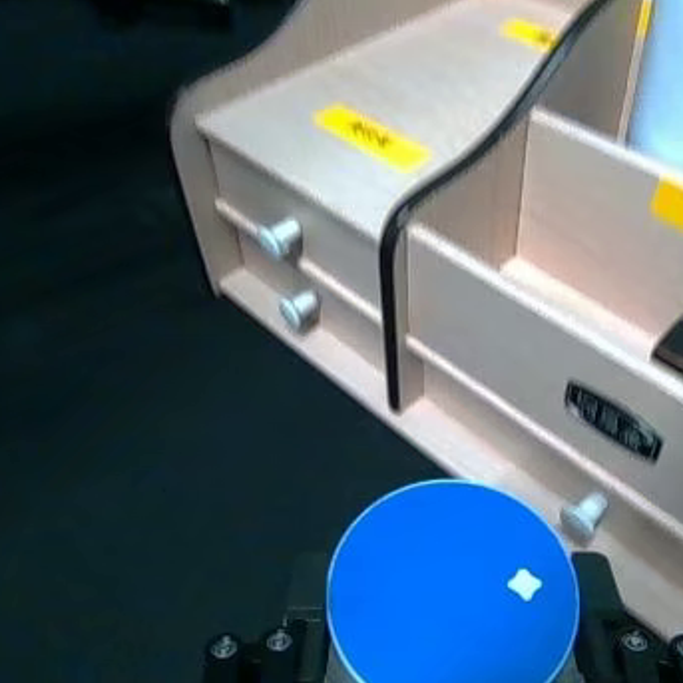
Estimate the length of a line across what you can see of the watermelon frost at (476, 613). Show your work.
Physical size ≈ 4.7 cm
Opposite edges: (326, 619), (581, 609)
Size in the image = √((581 - 326)² + (619 - 609)²) = 255 px
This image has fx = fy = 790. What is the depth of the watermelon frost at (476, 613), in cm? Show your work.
Distance from the camera = focal length · physical size / size in the image = 790 · 4.7 / 255 = 14.6 cm
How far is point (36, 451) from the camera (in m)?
0.29
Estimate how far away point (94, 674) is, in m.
0.23
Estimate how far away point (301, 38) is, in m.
0.31
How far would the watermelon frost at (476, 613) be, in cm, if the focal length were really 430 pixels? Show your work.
Distance from the camera = focal length · physical size / size in the image = 430 · 4.7 / 255 = 7.9 cm
